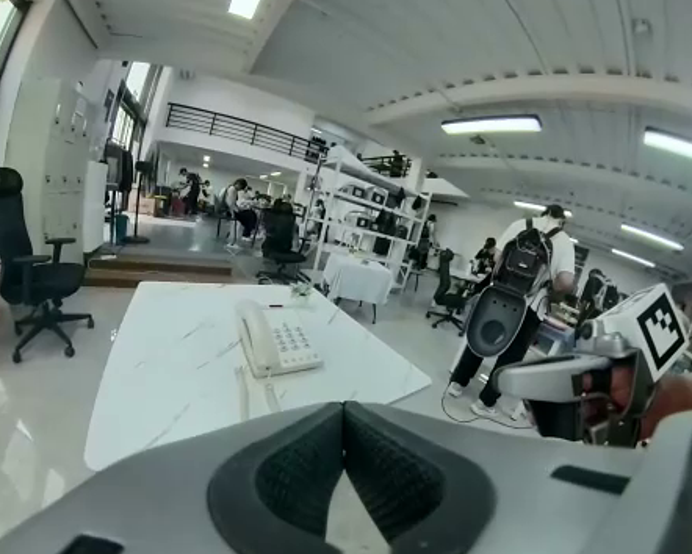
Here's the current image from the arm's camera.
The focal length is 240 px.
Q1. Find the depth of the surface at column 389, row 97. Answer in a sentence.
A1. The surface at column 389, row 97 sits 2.895 m from the camera.

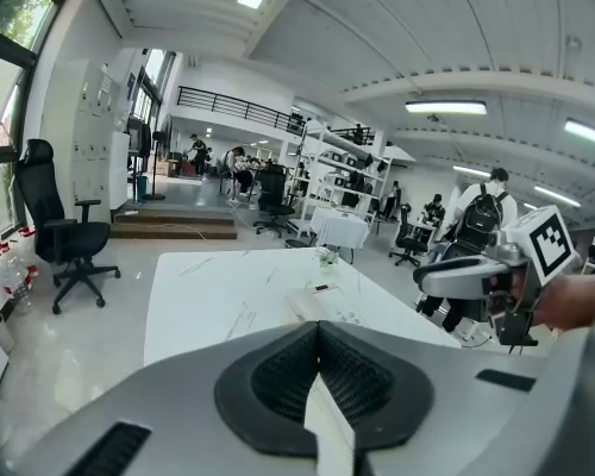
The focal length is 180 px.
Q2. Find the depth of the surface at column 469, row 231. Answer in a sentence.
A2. The surface at column 469, row 231 sits 1.051 m from the camera.

